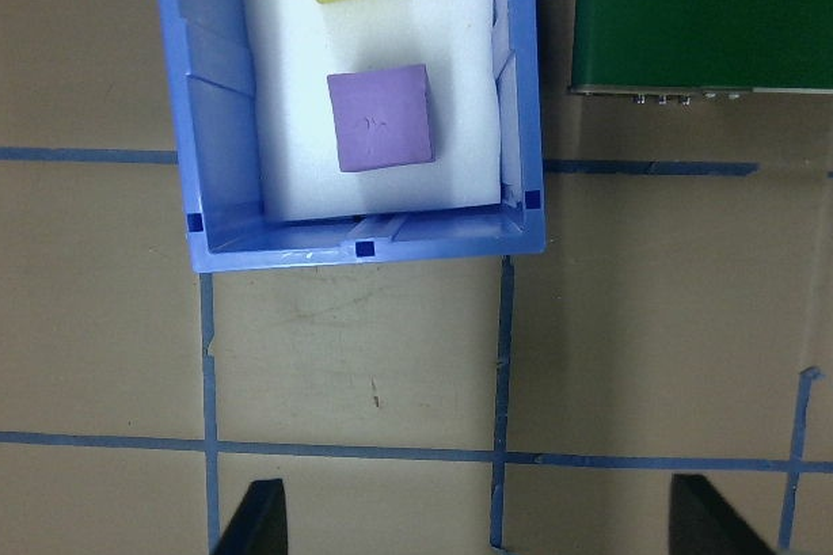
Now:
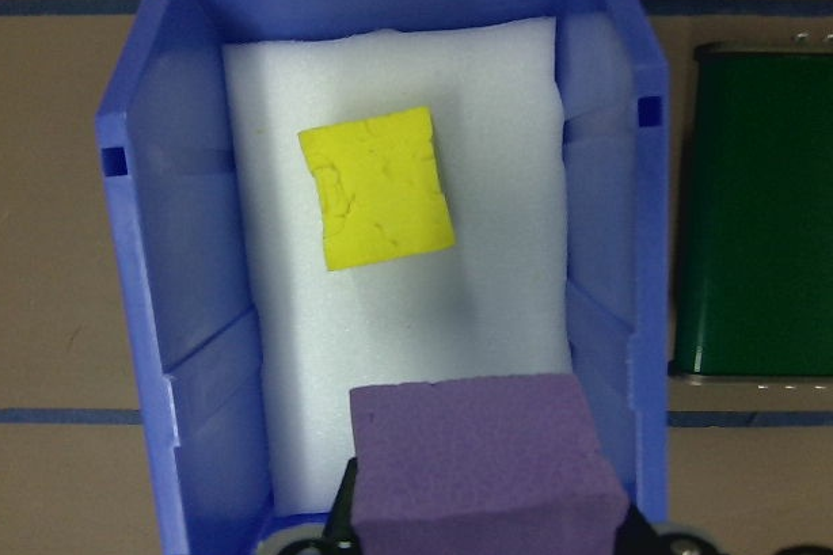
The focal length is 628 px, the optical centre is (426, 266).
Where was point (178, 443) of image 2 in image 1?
[189, 75]
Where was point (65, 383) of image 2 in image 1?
[103, 128]
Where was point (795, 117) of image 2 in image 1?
out of view
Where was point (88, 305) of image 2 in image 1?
[123, 63]
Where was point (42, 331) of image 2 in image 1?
[86, 84]
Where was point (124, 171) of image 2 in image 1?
out of view
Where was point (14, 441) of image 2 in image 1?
[61, 177]
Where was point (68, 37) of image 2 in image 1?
out of view
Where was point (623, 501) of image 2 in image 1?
on the gripper
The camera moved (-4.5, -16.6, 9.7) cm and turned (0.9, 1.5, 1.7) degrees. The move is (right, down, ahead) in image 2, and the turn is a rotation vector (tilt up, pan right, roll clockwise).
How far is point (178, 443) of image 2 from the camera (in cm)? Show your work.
Same point in image 1: (189, 75)
Lens distortion: small
Without the rotation = (189, 75) rotated by (-0.9, -1.5, -1.7) degrees = (166, 91)
Shift in y = 91 - 443 = -352 px
Pixels from centre = 91 - 266 = -175 px
Depth = (focal length · move down - pixels from centre · move ahead) / shift = (628 · (-16.6) - (-175) · 9.7) / (-352) = (-10424.8 - (-1697.5)) / (-352) = -8727.3 / (-352) = 24.8 cm
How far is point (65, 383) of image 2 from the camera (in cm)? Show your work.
Same point in image 1: (103, 128)
Lens distortion: small
Without the rotation = (103, 128) rotated by (-0.9, -1.5, -1.7) degrees = (79, 146)
Shift in y = 146 - 383 = -237 px
Pixels from centre = 146 - 266 = -120 px
Depth = (focal length · move down - pixels from centre · move ahead) / shift = (628 · (-16.6) - (-120) · 9.7) / (-237) = (-10424.8 - (-1164)) / (-237) = -9260.8 / (-237) = 39.1 cm
